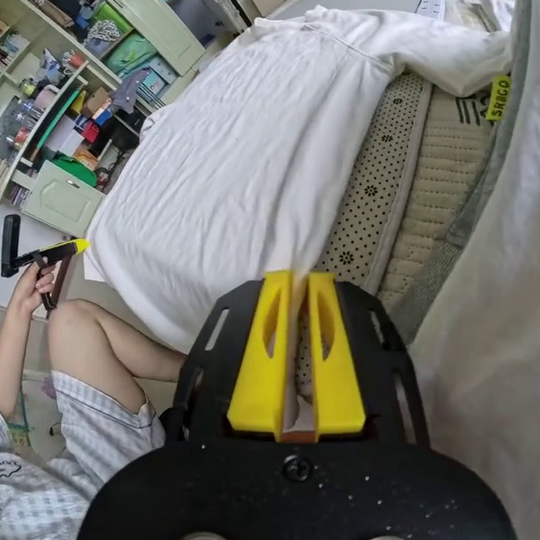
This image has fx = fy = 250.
(1) distance from camera to the point at (467, 134)? Use a full sentence.
Solution: The point at (467, 134) appears at a camera distance of 16.9 cm.
(2) How much farther off is the point at (413, 109) than the point at (343, 429)? Use a full sentence.
Solution: How much farther the point at (413, 109) is than the point at (343, 429) from the camera: 14.7 cm.
(3) Quick check: how far is the point at (177, 83) from the point at (447, 172)? Use a full sentence.
Solution: As the crow flies, the point at (177, 83) to the point at (447, 172) is 264.1 cm.
(4) How far is the point at (177, 83) from where the picture was taken? Use a full sentence.
Solution: The distance from the camera to the point at (177, 83) is 190.3 cm.
